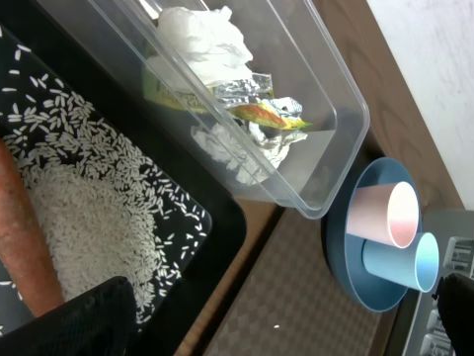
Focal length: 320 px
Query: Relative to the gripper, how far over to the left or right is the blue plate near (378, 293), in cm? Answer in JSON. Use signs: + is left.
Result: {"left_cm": -13.2}
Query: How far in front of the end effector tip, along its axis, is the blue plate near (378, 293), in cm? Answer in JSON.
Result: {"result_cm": 25.9}
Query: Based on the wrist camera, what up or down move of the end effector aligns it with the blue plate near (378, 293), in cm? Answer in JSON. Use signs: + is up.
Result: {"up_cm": -26.6}
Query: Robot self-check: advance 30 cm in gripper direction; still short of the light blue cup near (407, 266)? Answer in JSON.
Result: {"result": false}
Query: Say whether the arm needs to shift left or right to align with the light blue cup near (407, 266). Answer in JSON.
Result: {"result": "right"}
